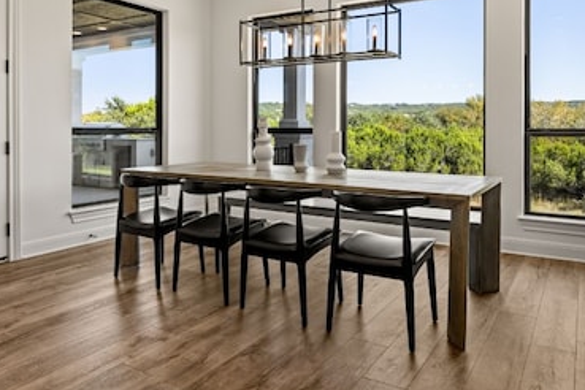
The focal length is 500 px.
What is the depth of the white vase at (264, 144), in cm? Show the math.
Edge pixels: (265, 118), (262, 170)
Physical size ≈ 38.9 cm
Size in pixels = √((265 − 262)² + (170 − 118)²) = 52 px
Depth = focal length × physical size ÷ size in pixels = 500 × 38.9 ÷ 52 = 374.0 cm
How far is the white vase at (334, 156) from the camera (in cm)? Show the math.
Edge pixels: (336, 129), (340, 176)
Physical size ≈ 32.6 cm
Size in pixels = √((340 − 336)² + (176 − 129)²) = 47 px
Depth = focal length × physical size ÷ size in pixels = 500 × 32.6 ÷ 47 = 346.8 cm
